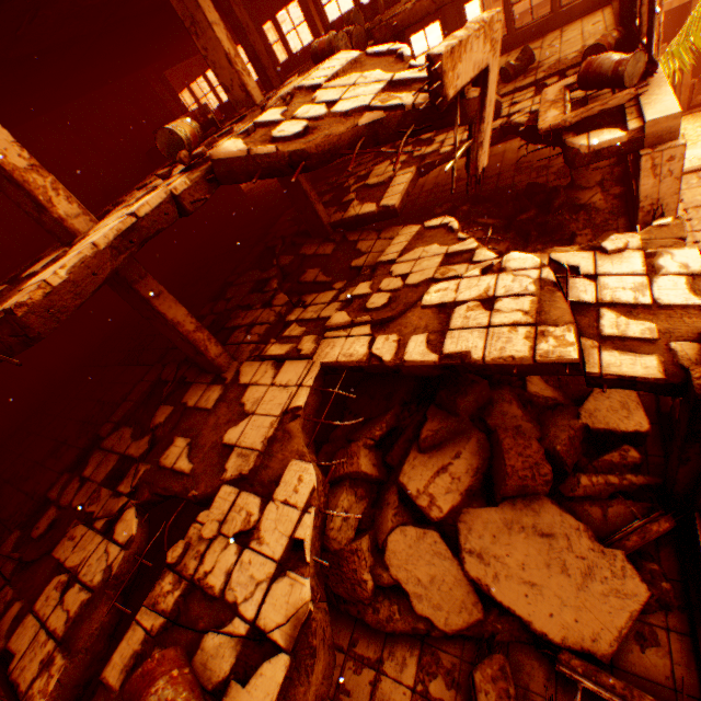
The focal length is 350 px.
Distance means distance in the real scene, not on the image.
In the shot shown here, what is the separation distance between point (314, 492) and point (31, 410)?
35.6 ft

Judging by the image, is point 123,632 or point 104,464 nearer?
point 104,464

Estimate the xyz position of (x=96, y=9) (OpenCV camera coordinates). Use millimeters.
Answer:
(-4875, -6559, 6738)

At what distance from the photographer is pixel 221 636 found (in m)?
3.48

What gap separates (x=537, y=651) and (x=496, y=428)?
9.18 feet

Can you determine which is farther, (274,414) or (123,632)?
(123,632)

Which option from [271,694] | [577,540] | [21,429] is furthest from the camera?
[21,429]

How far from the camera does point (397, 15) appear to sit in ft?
26.3

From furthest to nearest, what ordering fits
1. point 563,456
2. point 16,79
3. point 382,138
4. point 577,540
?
point 16,79 > point 563,456 > point 577,540 > point 382,138

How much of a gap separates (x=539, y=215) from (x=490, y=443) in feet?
22.7

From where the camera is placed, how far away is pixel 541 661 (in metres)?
4.41

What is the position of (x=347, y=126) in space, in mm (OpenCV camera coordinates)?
(-33, -2691, 4211)

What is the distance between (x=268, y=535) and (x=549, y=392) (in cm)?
520

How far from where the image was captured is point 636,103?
21.4 feet

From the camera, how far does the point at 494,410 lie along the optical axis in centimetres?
610

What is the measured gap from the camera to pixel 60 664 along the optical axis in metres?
4.14

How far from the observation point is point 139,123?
1311cm

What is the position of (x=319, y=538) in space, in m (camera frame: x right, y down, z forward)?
(-0.35, 2.12, 3.96)

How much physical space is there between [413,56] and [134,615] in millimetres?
20113

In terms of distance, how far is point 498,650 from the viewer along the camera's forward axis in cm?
457

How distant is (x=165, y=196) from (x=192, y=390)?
4053 mm

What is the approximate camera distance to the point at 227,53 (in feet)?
23.3

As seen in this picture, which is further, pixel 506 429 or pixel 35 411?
pixel 35 411
